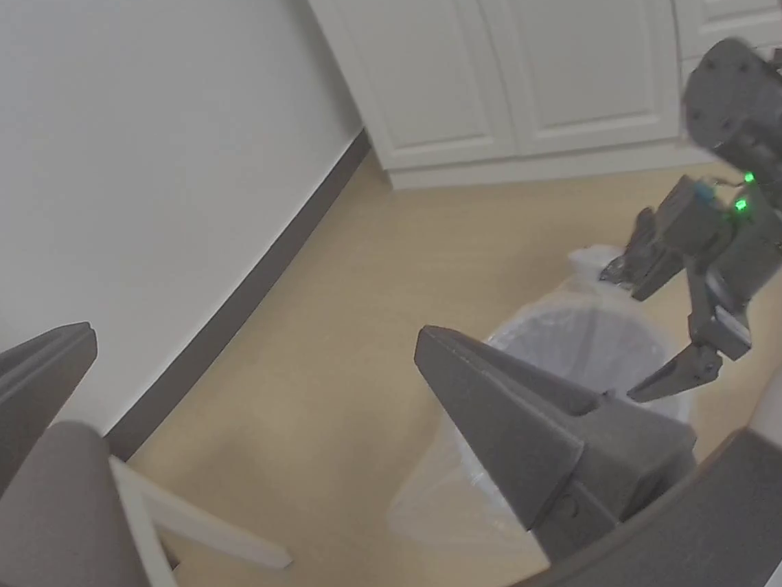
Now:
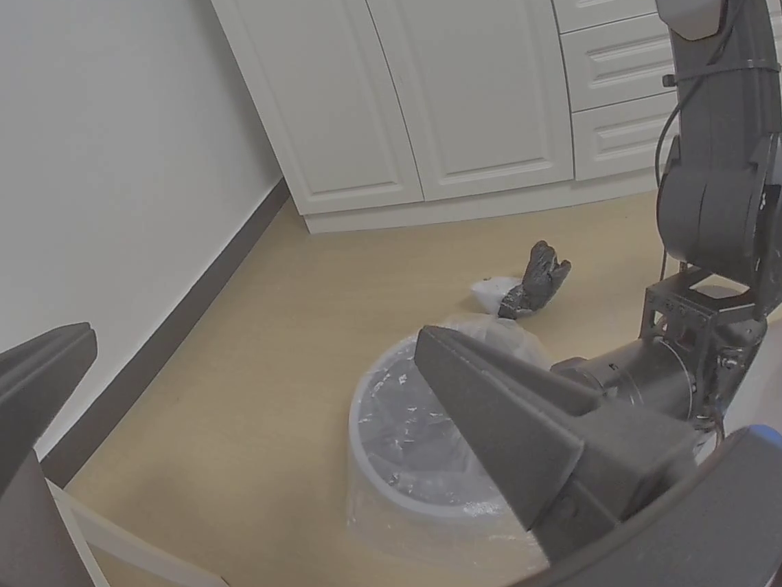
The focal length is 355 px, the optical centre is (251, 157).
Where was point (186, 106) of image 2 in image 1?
[260, 57]
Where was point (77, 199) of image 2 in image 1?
[151, 159]
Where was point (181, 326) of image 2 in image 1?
[260, 284]
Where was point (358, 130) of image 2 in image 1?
[446, 76]
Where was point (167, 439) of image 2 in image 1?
[242, 400]
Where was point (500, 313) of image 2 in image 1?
[601, 285]
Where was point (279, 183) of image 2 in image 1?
[360, 134]
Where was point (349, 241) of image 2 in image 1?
[436, 198]
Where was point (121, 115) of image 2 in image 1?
[193, 70]
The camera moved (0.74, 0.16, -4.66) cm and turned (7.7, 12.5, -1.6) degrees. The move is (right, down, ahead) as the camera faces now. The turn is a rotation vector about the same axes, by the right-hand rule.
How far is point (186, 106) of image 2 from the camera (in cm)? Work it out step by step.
In image 1: (260, 57)
Lens distortion: small
Without the rotation = (260, 57) rotated by (-7.7, -12.5, 1.6) degrees = (185, 105)
Parallax in x = 185 - 186 = -1 px, too small to triangulate
Estimated depth ≈ 108.8 cm
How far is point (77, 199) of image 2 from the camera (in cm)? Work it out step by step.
In image 1: (151, 159)
Lens distortion: too large to triangulate
Estimated depth ≈ 74.8 cm
